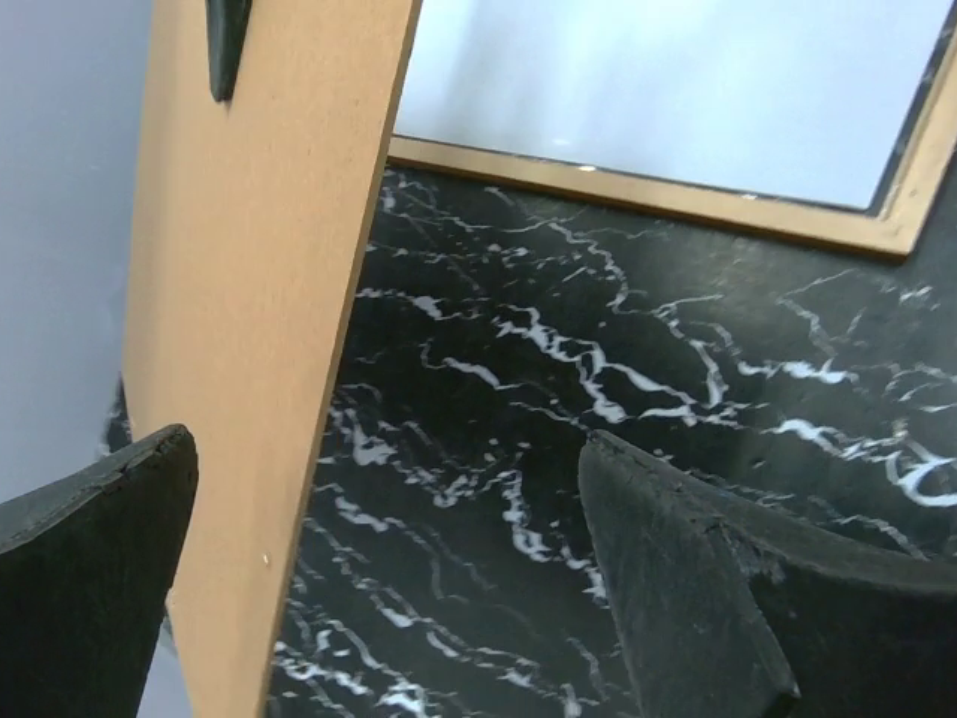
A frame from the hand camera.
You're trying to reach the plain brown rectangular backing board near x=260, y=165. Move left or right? Left.
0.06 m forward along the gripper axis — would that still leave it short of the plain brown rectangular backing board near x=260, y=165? Yep.
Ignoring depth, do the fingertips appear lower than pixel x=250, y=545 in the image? Nope.
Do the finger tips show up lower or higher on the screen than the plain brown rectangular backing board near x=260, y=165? Lower.
